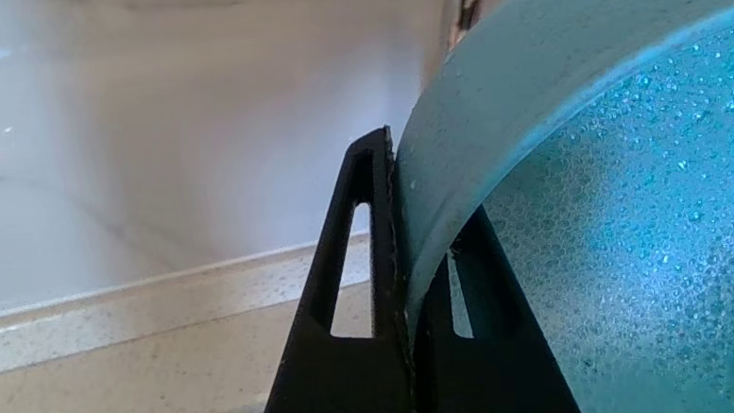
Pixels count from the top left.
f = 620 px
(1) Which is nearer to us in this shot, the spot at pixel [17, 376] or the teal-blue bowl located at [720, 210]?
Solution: the teal-blue bowl located at [720, 210]
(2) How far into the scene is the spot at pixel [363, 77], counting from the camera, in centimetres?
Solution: approx. 46.6 centimetres
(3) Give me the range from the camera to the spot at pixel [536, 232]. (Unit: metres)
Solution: approx. 0.179 metres
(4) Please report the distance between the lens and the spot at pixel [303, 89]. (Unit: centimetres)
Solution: approx. 45.2 centimetres
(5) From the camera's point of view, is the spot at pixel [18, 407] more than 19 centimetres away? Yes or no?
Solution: yes
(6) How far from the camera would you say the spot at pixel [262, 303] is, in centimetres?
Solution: approx. 50.4 centimetres
